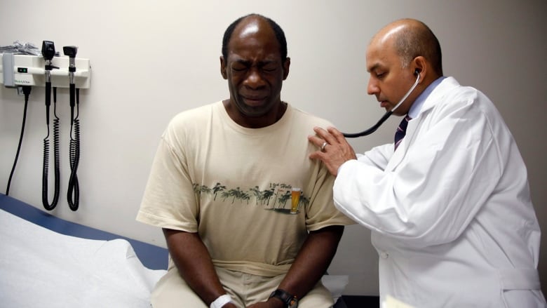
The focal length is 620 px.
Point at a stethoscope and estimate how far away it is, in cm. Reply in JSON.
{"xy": [385, 114], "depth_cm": 147.4}
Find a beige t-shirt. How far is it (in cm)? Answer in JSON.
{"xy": [240, 188], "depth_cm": 144.5}
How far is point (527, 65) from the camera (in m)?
1.844
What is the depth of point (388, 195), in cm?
126.6
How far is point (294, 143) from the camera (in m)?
1.471
